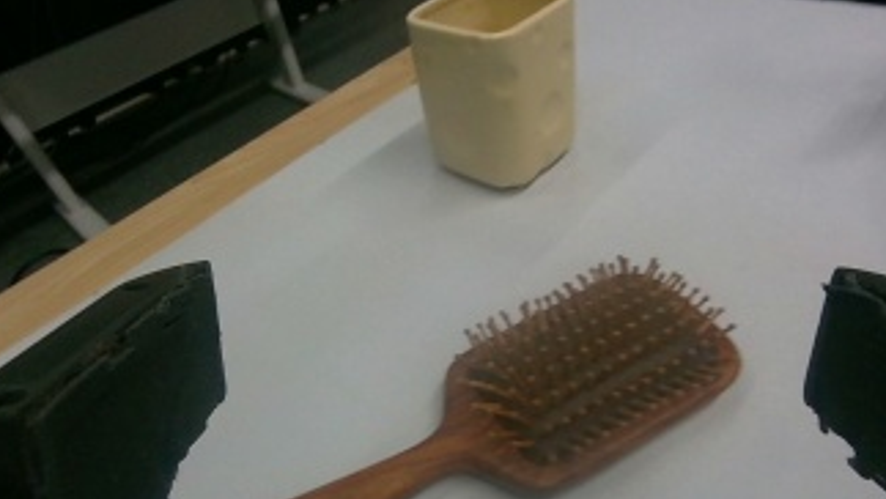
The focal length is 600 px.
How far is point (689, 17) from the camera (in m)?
0.55
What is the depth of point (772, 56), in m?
0.48
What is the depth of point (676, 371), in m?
0.26
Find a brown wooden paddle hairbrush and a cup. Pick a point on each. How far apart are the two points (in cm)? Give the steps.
Brown wooden paddle hairbrush: at (571, 379), depth ~ 26.2 cm
Cup: at (484, 108), depth ~ 36.0 cm
Offset across the image ~ 14.9 cm
Depth offset = 36.0 - 26.2 = 9.8 cm
Distance = sqrt(offset across the image**2 + depth offset**2) = sqrt(14.9**2 + 9.8**2) = 17.8 cm
